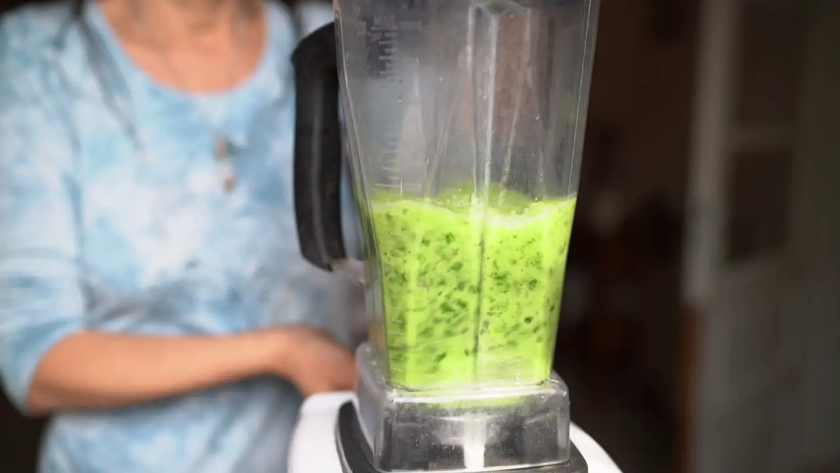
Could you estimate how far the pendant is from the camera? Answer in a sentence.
The estimated depth of the pendant from the camera is 86.8cm.
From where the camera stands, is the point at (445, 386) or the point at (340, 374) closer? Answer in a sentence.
When the point at (445, 386) and the point at (340, 374) are compared by distance to the camera, the closer is the point at (445, 386).
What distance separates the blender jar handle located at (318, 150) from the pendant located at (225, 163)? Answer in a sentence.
The pendant located at (225, 163) lies at a distance from the blender jar handle located at (318, 150) of about 12.2cm.
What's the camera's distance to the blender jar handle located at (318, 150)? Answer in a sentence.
Along the camera's viewing axis, the blender jar handle located at (318, 150) is 77.6cm out.
